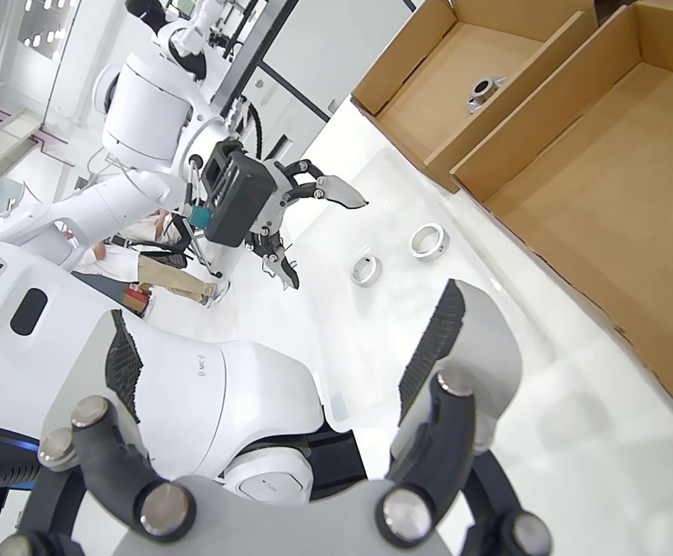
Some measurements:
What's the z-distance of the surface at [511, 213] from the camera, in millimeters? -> approximately 372 mm
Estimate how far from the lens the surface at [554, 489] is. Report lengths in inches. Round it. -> approximately 10 in
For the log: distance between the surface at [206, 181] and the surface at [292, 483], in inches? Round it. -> approximately 19 in
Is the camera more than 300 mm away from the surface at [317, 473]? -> yes
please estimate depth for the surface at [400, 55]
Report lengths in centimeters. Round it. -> approximately 59 cm
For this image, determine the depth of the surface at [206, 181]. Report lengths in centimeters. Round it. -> approximately 28 cm
